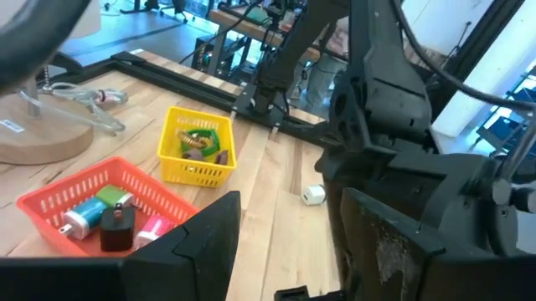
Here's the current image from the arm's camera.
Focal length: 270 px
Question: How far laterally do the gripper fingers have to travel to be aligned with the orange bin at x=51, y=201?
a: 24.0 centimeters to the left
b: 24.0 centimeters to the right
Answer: a: 24.0 centimeters to the left

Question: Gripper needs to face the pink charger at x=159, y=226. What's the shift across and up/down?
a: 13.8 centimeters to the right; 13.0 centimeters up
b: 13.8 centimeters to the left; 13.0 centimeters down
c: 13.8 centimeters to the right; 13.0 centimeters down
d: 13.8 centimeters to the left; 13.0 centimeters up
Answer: b: 13.8 centimeters to the left; 13.0 centimeters down

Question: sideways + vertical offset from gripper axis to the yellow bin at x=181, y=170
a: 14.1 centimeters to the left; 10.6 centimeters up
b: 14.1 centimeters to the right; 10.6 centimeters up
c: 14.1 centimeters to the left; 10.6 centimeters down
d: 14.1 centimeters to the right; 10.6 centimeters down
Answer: c: 14.1 centimeters to the left; 10.6 centimeters down

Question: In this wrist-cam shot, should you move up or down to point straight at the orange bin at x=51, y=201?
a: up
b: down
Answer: b: down

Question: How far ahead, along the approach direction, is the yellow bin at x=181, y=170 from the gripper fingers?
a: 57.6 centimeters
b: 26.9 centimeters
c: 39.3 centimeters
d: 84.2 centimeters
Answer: b: 26.9 centimeters

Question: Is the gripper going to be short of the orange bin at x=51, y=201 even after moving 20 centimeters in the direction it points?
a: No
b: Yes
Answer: a: No

